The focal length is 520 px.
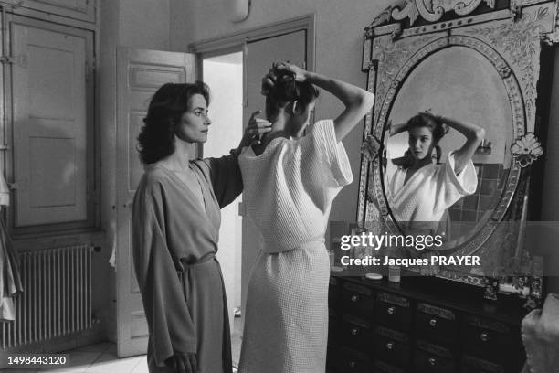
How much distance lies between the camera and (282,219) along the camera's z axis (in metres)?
1.69

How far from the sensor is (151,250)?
1.81 meters

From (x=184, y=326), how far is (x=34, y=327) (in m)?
2.60

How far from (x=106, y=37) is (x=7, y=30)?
75 cm

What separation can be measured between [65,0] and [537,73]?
3.46 metres

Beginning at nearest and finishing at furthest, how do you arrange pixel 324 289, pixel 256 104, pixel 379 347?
1. pixel 324 289
2. pixel 379 347
3. pixel 256 104

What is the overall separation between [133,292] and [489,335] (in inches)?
108

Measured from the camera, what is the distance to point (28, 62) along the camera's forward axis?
382 centimetres

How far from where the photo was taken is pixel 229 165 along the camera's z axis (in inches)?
83.5

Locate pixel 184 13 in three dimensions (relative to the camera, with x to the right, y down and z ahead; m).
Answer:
(-0.81, -1.46, 4.38)

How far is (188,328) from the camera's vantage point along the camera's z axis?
1834 mm

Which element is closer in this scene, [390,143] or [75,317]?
[390,143]

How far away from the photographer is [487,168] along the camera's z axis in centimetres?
236

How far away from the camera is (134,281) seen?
156 inches

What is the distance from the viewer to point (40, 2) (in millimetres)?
3873

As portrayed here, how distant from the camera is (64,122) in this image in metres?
4.06

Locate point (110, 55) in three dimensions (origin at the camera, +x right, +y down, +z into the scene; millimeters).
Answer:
(-1349, -1044, 4121)

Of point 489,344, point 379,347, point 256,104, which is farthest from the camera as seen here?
point 256,104

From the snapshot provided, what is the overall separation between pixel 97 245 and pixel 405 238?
2702 mm

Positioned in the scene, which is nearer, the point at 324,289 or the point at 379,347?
the point at 324,289

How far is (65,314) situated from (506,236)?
3.30 m

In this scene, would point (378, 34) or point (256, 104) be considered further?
point (256, 104)

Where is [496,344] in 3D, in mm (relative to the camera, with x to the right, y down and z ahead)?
(857, 623, 2045)
